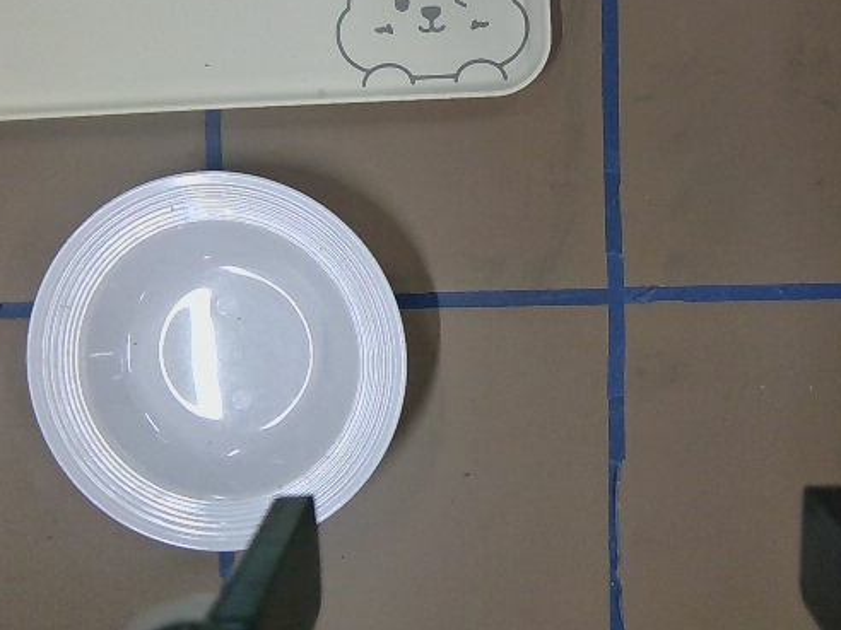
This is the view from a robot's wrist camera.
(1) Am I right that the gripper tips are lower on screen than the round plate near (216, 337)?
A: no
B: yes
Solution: B: yes
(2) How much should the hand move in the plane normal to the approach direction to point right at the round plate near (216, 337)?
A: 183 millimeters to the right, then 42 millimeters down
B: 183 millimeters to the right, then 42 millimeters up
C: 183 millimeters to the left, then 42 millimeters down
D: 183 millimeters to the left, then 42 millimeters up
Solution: C: 183 millimeters to the left, then 42 millimeters down
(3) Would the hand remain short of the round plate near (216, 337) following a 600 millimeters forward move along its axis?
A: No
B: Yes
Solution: A: No
